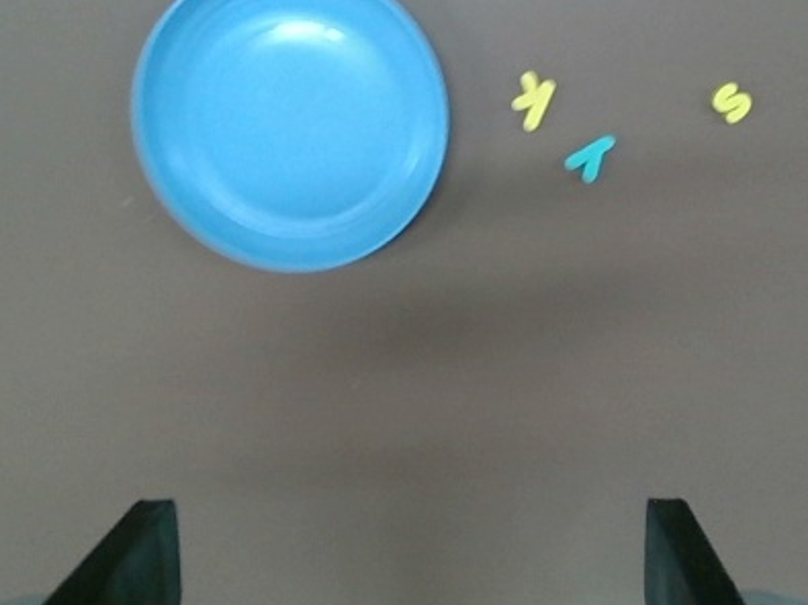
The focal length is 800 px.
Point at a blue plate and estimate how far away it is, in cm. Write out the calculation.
Location: (291, 105)
Endpoints: (131, 115), (446, 115)
Size in pixels = 446 - 131 = 315 px
True size ≈ 20.1 cm
Depth = focal length * true size / size in pixels = 800 * 20.1 / 315 = 51.0 cm
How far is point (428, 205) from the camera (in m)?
0.539
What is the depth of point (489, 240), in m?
0.546
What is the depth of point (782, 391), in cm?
57.3
